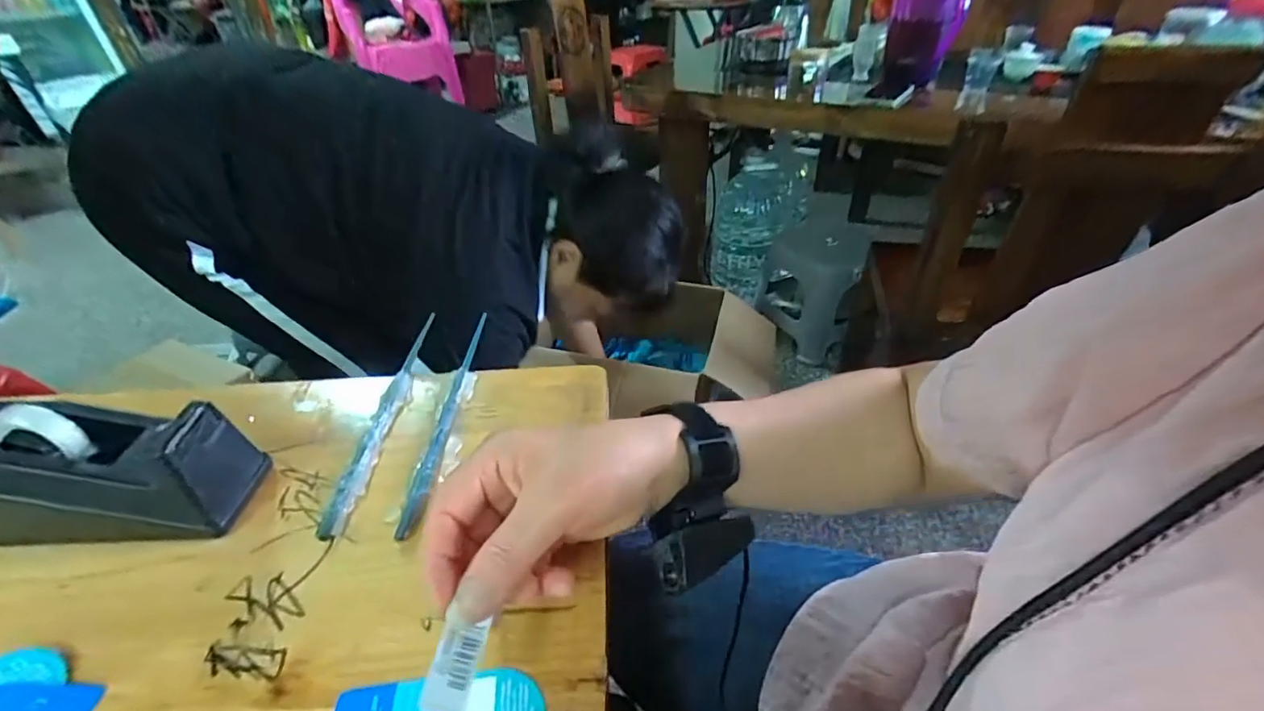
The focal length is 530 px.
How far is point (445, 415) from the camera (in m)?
0.39
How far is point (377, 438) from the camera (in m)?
0.40
